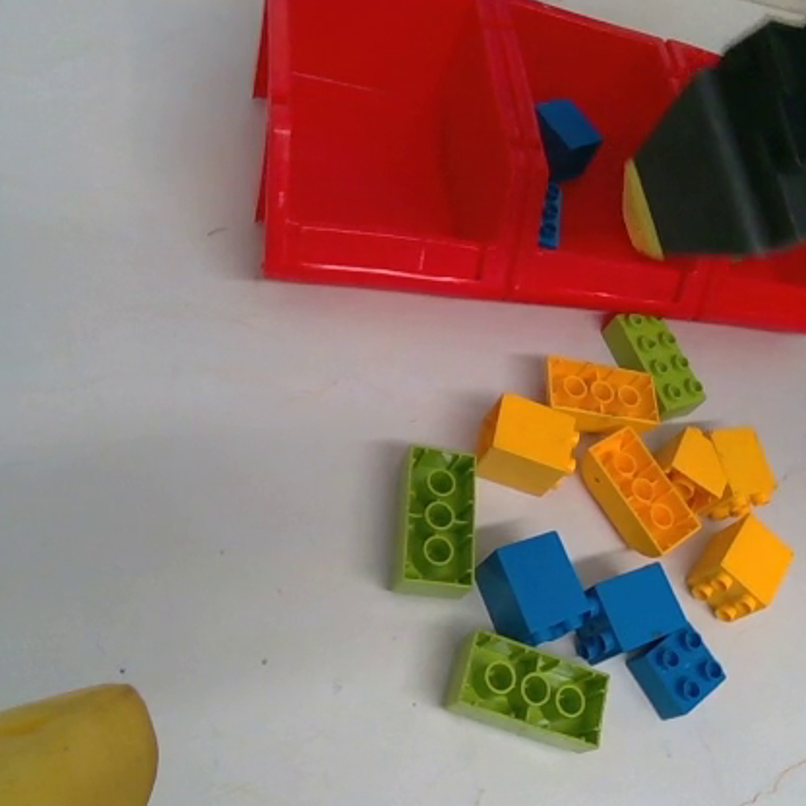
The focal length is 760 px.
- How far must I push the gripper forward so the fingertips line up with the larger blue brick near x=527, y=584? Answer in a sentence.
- Measured along the approach axis, the fingertips are short of the larger blue brick near x=527, y=584 by 195 mm.
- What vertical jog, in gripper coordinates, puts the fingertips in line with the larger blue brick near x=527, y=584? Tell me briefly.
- You'd move 123 mm down.
